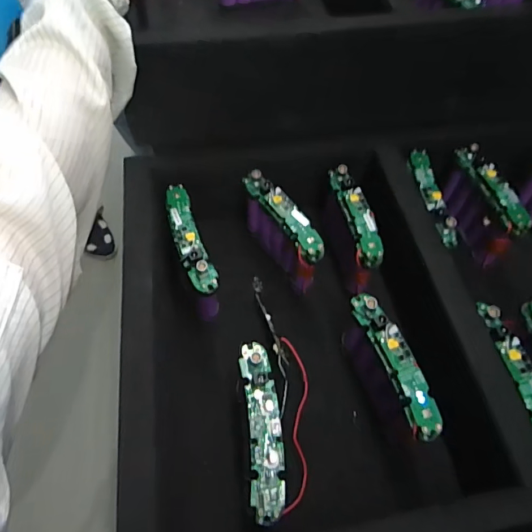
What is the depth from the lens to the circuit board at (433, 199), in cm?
44.0
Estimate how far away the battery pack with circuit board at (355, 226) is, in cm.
45.4
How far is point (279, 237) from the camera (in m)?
0.440
